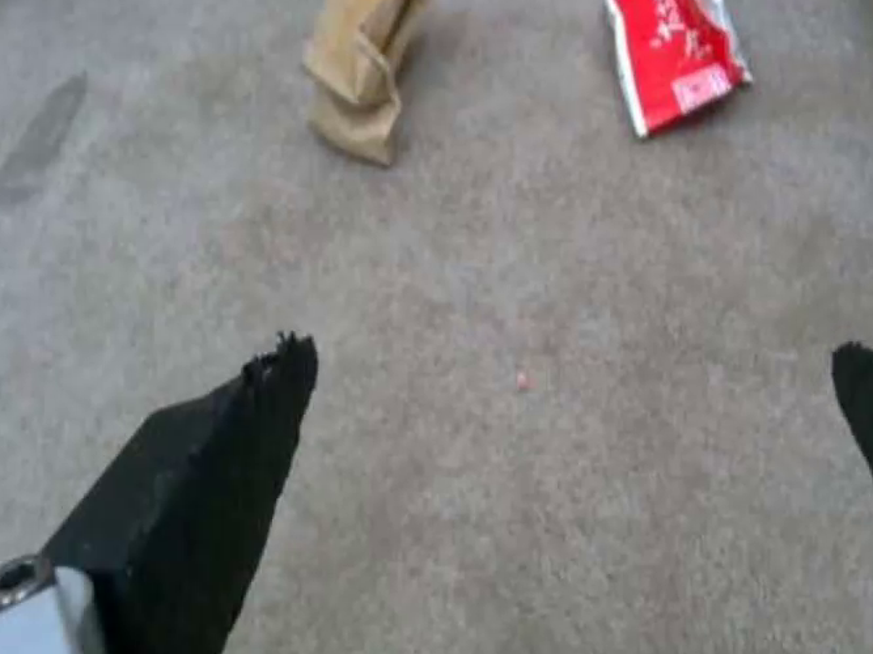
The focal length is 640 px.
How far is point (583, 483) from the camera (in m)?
0.32
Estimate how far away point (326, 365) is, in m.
0.37
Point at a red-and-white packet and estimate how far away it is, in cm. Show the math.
Position in the image: (678, 52)
Endpoints: (617, 54), (726, 14)
Size in the image = √((726 − 617)² + (54 − 14)²) = 116 px
True size ≈ 9.0 cm
Distance = focal length × true size ÷ size in the image = 640 × 9.0 ÷ 116 = 49.7 cm
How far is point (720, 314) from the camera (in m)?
0.38
